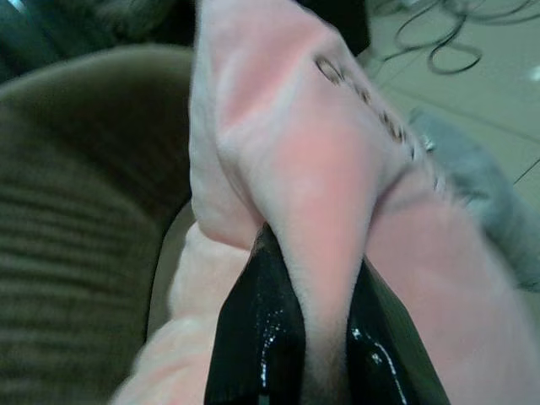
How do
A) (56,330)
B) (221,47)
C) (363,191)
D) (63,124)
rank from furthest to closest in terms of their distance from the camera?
(63,124) > (56,330) > (221,47) > (363,191)

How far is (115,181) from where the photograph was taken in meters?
0.618

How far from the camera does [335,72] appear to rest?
0.384 ft

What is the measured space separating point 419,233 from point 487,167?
52.9 cm

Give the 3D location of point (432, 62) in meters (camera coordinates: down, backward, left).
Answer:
(-0.495, -1.212, -0.572)

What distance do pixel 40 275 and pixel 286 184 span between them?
519 millimetres

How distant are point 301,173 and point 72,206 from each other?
0.571 metres

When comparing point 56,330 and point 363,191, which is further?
point 56,330

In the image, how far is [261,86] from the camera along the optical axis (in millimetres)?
116

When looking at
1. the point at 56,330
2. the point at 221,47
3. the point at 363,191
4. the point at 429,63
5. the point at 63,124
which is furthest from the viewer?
the point at 429,63

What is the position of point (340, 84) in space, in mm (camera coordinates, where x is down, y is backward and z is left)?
(-39, -113, -23)

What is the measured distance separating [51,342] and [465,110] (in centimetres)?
115.2

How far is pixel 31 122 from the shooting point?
1.808 ft

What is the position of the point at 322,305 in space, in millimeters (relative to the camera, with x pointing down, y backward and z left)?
(19, -63, -9)

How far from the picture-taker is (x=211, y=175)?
12.7 centimetres

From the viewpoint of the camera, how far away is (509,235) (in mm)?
556

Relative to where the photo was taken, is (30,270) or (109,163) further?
(109,163)

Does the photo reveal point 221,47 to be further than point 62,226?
No

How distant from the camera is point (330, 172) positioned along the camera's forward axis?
0.081 meters

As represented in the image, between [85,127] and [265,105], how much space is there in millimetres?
572

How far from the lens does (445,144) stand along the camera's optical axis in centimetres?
59.1

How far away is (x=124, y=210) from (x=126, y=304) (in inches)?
6.50

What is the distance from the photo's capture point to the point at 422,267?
0.368ft
